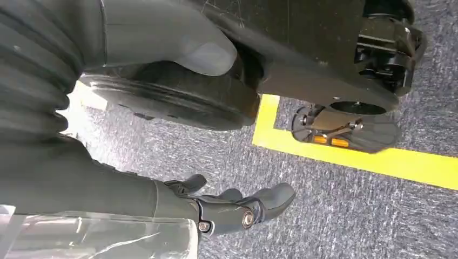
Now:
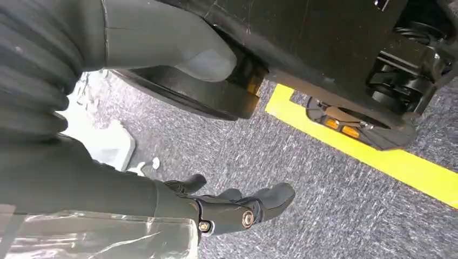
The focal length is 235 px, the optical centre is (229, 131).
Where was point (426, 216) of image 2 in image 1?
[440, 207]
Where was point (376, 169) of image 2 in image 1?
[376, 172]
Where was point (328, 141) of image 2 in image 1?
[321, 157]
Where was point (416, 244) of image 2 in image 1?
[442, 240]
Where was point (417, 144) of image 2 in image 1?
[404, 139]
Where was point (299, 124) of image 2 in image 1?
[289, 149]
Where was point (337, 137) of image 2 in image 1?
[328, 152]
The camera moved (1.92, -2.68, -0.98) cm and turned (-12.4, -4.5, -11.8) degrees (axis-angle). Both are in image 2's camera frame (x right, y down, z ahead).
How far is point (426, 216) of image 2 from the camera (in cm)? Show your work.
Same point in image 1: (440, 207)
Lens distortion: small
Without the rotation = (440, 207) rotated by (12.4, 4.5, 11.8) degrees = (444, 200)
Shift in x = 444 - 426 = 18 px
Pixels from centre = 444 - 229 = 215 px
Depth = (focal length × move right - pixels from centre × move ahead) / shift = (235 × 1.92 - 215 × (-0.98)) / 18 = (451.2 - (-210.7)) / 18 = 661.9 / 18 = 36.8 cm
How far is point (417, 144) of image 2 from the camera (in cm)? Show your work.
Same point in image 1: (404, 139)
Lens distortion: small
Without the rotation = (404, 139) rotated by (12.4, 4.5, 11.8) degrees = (434, 127)
Shift in x = 434 - 417 = 17 px
Pixels from centre = 434 - 229 = 205 px
Depth = (focal length × move right - pixels from centre × move ahead) / shift = (235 × 1.92 - 205 × (-0.98)) / 17 = (451.2 - (-200.9)) / 17 = 652.1 / 17 = 38.4 cm
